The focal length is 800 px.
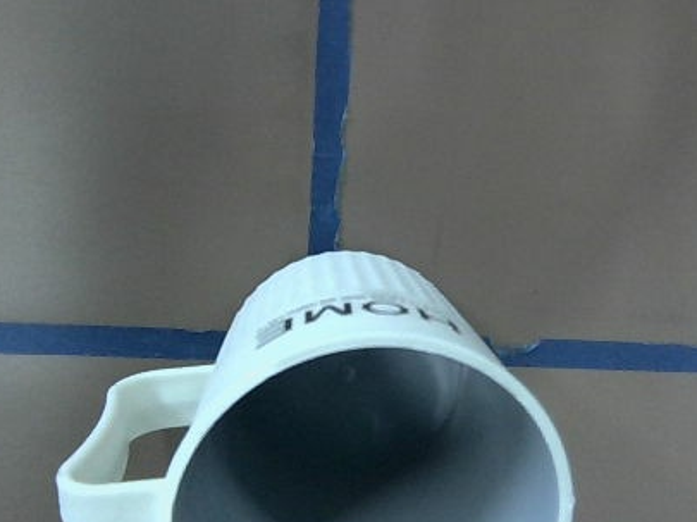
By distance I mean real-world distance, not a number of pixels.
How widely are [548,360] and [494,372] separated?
10.9cm

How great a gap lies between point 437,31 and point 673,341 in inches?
4.92

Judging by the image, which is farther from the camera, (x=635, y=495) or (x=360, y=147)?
(x=635, y=495)

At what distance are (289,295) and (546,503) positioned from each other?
0.259ft

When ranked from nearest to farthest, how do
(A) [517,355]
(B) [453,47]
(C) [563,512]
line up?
(C) [563,512], (B) [453,47], (A) [517,355]

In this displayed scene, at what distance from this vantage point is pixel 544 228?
24.6cm

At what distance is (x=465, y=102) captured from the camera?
0.778ft

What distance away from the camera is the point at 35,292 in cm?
24.5

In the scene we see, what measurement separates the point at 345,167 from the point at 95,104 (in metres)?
0.073

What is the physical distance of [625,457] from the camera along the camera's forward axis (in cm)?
26.4

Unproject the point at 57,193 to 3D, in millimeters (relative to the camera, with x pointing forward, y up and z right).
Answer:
(239, 19, -85)

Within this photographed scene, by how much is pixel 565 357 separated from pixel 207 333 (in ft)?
0.376

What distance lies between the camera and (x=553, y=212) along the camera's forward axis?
0.245 m

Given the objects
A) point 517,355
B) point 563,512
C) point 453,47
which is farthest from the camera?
point 517,355

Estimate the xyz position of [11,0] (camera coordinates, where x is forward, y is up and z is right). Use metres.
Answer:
(0.227, 0.071, -0.092)

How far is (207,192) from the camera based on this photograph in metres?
0.240

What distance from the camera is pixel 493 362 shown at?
6.10 inches

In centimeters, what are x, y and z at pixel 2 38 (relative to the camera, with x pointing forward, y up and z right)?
(22.9, 6.1, -9.6)

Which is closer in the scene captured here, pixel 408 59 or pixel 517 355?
pixel 408 59

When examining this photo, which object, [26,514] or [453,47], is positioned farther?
[26,514]

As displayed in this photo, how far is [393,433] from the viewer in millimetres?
254

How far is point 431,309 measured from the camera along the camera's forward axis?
0.187 m
